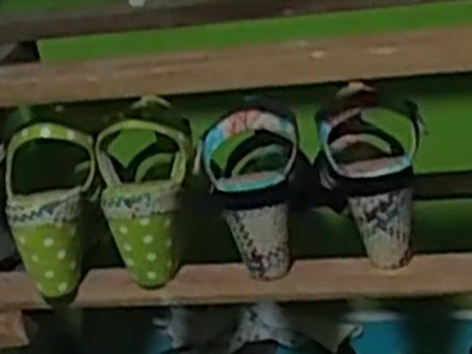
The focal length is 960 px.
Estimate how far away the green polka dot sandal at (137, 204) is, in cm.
80.4
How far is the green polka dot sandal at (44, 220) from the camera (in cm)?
80.5
